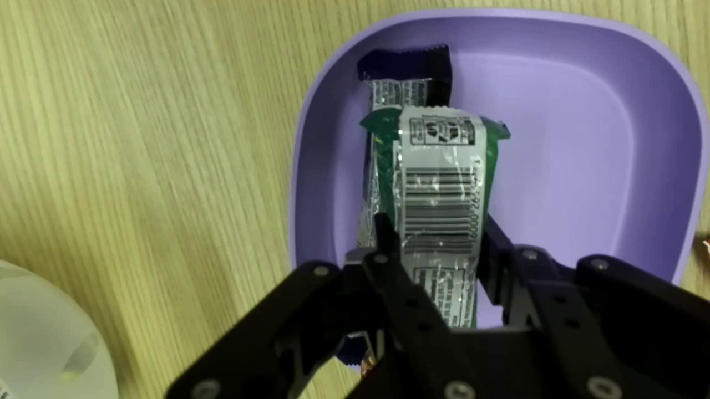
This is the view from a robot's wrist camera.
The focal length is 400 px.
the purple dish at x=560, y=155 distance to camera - 8.2 inches
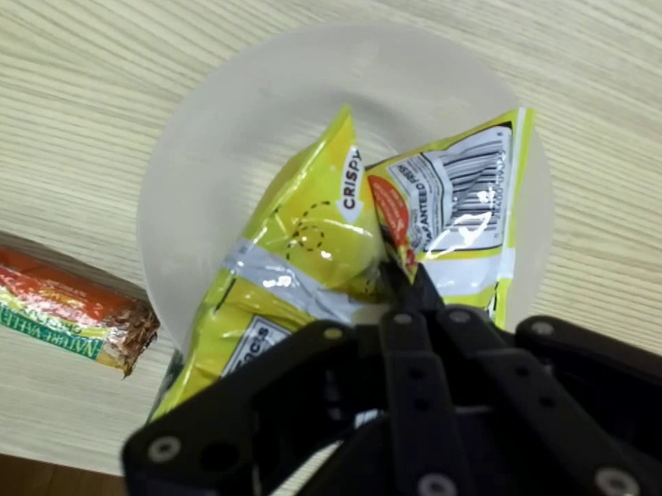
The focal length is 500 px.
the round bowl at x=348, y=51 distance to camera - 11.4 inches
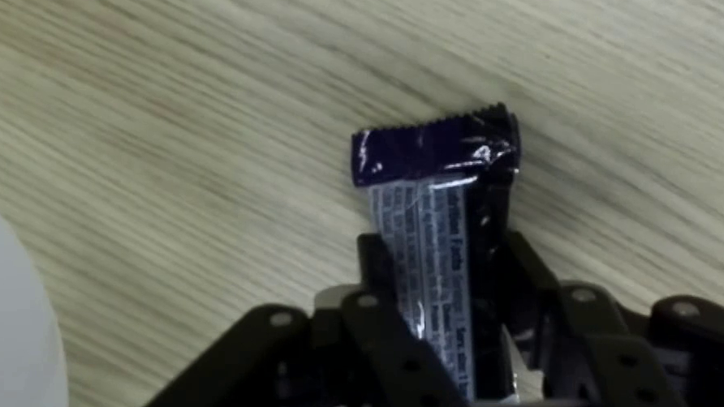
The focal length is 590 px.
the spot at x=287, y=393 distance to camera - 4.5 inches
